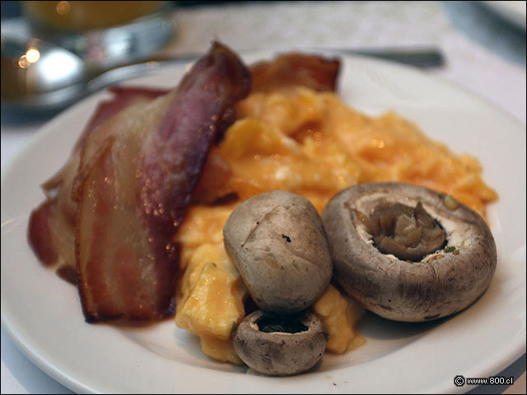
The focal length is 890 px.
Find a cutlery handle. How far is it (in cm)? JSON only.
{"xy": [405, 56], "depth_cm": 46.7}
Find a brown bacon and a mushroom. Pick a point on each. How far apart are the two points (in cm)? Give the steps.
Brown bacon: pixel (147, 188), depth ~ 32.7 cm
Mushroom: pixel (408, 250), depth ~ 29.1 cm
Offset in the image plane ~ 9.2 cm
Depth offset = 32.7 - 29.1 = 3.6 cm
Straight-line distance = sqrt(offset in the image plane**2 + depth offset**2) = sqrt(9.2**2 + 3.6**2) = 9.9 cm
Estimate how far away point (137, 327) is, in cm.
30.9
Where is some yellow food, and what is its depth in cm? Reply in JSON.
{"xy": [309, 171], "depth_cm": 34.2}
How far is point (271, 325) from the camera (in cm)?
28.6
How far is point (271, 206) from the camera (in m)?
0.295
